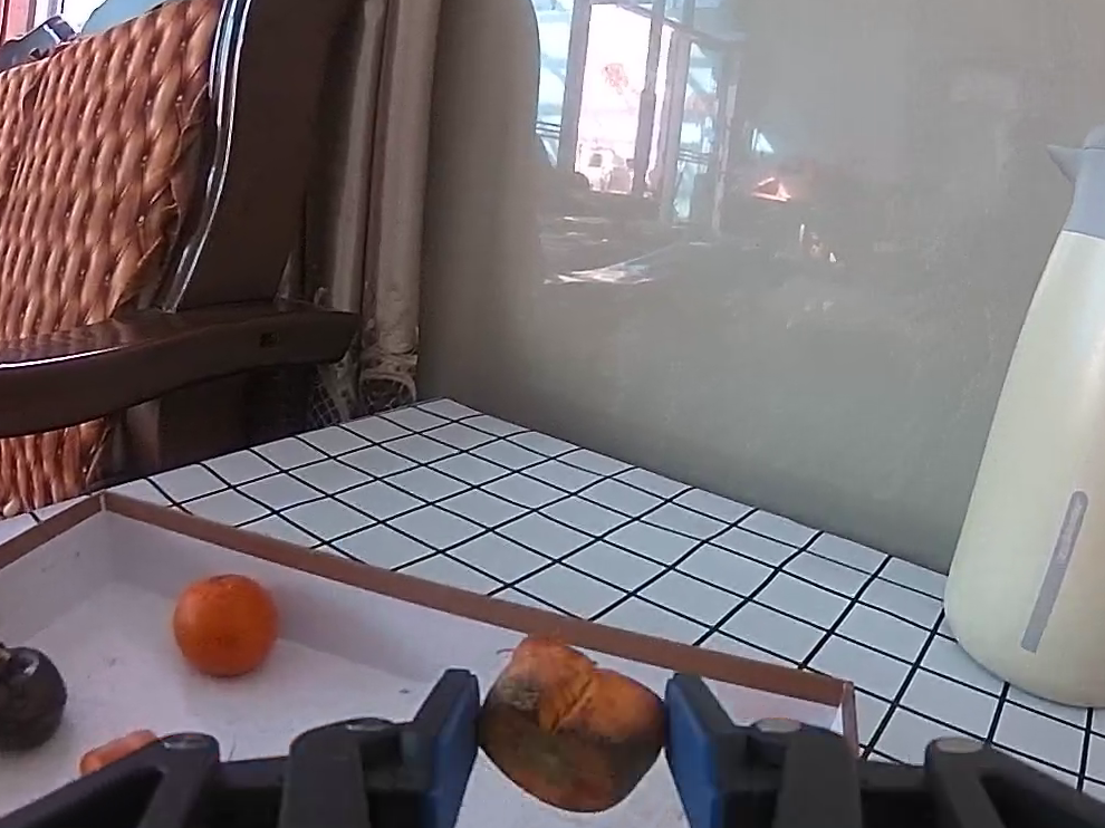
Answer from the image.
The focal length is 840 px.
- To line the bruised fruit seen at (12, 690) up horizontally with the brown fruit seen at (570, 730) in the image, which way should it slide, right or left?
- Right
- If the brown fruit seen at (570, 730) and the round orange seen at (223, 624) were slid sideways until both sat on one line of sight from the camera, which would block the view of the other, the brown fruit seen at (570, 730) or the round orange seen at (223, 624)?
- The brown fruit
- Which side of the bruised fruit seen at (12, 690), left or right from the camera's view, is nearer to the round orange seen at (223, 624) for a hand to reach in?
- Right
- To blur out the round orange seen at (223, 624) for privacy, which half of the image can stay sharp, left or right?
- Right
